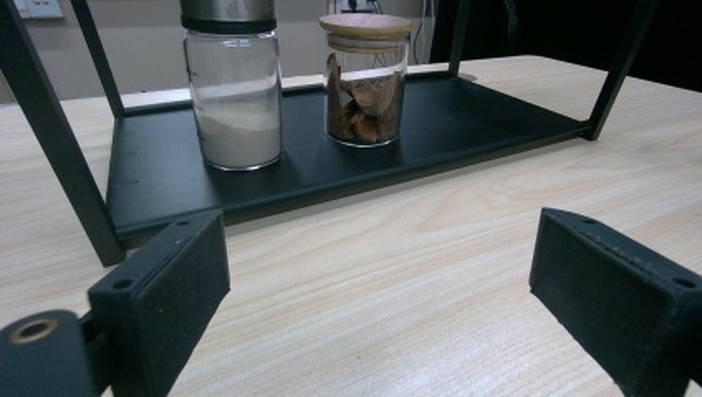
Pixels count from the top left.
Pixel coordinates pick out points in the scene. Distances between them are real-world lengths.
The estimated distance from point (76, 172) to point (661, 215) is 13in.
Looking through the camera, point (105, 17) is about 49in away.
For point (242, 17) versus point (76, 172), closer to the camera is point (76, 172).
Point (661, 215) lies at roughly 9in from the camera.
